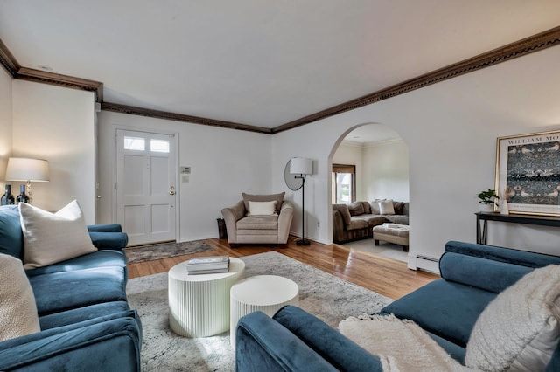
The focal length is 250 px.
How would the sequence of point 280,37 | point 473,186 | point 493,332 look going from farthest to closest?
point 473,186 > point 280,37 > point 493,332

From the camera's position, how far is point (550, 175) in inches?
87.2

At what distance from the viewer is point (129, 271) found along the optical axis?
3.08 meters

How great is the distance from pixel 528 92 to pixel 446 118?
2.23ft

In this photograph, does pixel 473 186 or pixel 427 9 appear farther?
pixel 473 186

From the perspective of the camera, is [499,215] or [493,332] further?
[499,215]

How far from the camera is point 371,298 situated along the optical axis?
233 cm

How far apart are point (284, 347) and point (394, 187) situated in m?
6.79

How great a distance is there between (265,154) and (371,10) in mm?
4029

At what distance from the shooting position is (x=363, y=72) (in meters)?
2.92

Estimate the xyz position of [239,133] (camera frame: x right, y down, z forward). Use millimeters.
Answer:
(-881, -1147, 5344)

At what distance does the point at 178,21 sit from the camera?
2.01 m

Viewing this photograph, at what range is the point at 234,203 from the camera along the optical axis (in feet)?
17.3

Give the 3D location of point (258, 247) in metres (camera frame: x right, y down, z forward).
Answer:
(-0.37, 1.07, 4.27)

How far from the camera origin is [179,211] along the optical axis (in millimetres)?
4609

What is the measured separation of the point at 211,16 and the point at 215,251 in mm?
3221

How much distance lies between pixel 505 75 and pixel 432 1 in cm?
134

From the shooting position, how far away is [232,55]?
253 cm

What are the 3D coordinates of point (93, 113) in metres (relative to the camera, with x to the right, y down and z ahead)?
(-2.43, -0.94, 3.20)

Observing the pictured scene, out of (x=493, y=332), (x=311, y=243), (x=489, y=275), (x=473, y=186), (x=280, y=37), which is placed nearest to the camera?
(x=493, y=332)

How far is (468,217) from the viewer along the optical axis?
2.71 metres

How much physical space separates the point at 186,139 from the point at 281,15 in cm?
331

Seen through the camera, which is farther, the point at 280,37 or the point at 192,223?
the point at 192,223
